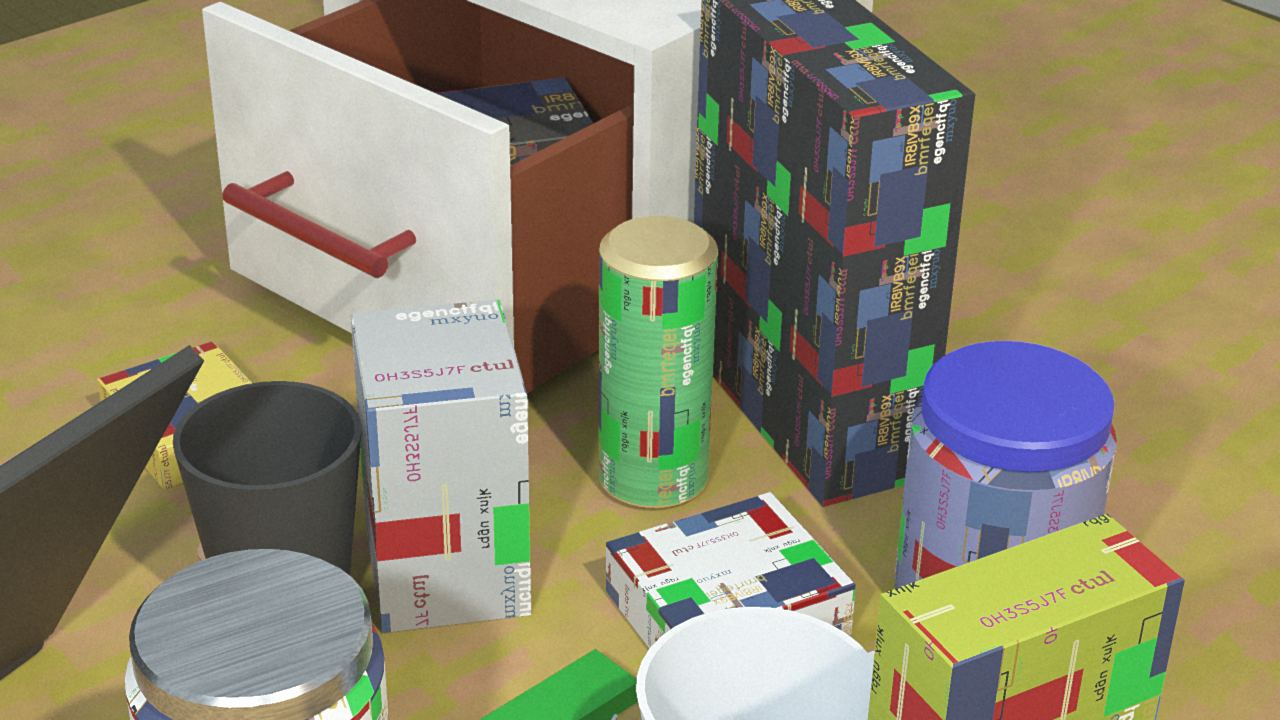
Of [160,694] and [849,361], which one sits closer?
[160,694]

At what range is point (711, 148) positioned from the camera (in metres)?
1.017

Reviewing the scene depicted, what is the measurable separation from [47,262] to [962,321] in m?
0.509

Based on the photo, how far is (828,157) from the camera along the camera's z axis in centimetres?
90.3

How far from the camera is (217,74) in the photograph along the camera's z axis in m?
1.068

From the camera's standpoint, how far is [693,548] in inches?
35.95

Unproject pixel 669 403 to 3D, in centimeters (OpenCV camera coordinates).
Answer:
(1.3, 2.0, 94.7)

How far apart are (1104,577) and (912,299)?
28.4cm

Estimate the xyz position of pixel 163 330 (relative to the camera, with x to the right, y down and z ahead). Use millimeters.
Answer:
(-254, -16, 1108)

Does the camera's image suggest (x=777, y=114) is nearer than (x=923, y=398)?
No

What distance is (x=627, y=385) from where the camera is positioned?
37.19 inches

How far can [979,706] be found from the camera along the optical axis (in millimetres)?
657

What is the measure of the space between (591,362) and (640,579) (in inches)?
8.52

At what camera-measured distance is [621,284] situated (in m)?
0.918

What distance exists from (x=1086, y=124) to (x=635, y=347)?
50.9cm

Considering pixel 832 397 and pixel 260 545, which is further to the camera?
pixel 832 397

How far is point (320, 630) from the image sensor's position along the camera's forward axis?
677mm

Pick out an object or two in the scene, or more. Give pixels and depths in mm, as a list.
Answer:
- cup (267, 453): 911 mm
- can (656, 360): 933 mm
